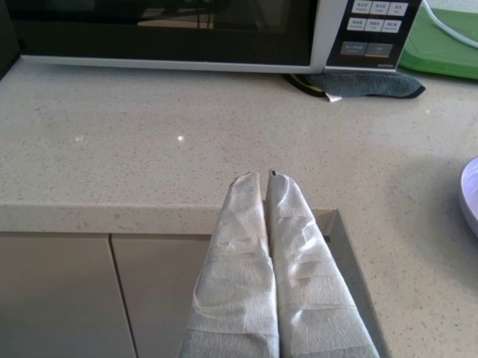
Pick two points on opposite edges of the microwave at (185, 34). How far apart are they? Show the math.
Real span ≈ 47.8 cm
Edge pixels: (16, 34), (407, 34)
Span in the image = 407 − 16 = 391 px
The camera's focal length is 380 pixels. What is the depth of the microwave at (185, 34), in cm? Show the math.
Distance = focal length × real span / span in the image = 380 × 47.8 / 391 = 46.5 cm
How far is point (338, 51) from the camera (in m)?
0.476
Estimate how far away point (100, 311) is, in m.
0.487
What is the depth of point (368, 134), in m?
0.451
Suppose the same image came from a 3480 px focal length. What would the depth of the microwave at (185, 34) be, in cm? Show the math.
Distance = focal length × real span / span in the image = 3480 × 47.8 / 391 = 425.4 cm
